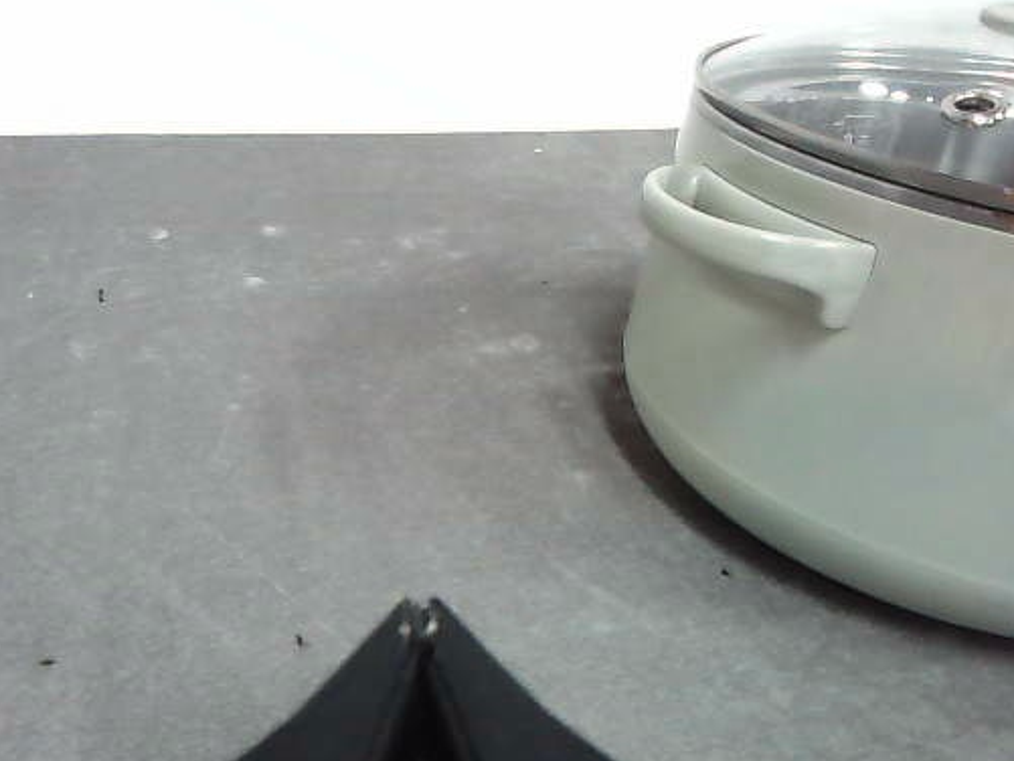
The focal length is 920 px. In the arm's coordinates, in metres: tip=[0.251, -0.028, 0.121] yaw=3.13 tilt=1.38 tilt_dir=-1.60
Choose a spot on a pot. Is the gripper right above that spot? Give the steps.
Pot: pixel (838, 330)
Going straight down, the gripper lands: below the image
Offset right in the image ≈ 0.116 m
Offset up in the image ≈ 0.133 m
Image right, in the arm's axes = (cos(yaw), sin(yaw)) = (cos(3.13), sin(3.13)) = (-1.000, 0.012)
Image up, in the arm's axes = (-sin(yaw), cos(yaw)) = (-0.012, -1.000)
Move = offset right · image right + offset up · image up = 0.116 · (-1.000, 0.012) + 0.133 · (-0.012, -1.000) = (-0.118, -0.132) m
Goal = tip + move = (0.251, -0.028) + (-0.118, -0.132) = (0.133, -0.160) m
Length of the move = √((-0.118)² + (-0.132)²) = 0.177 m
Lined up (within 0.02 m)? 0.177 ≥ 0.02, so no
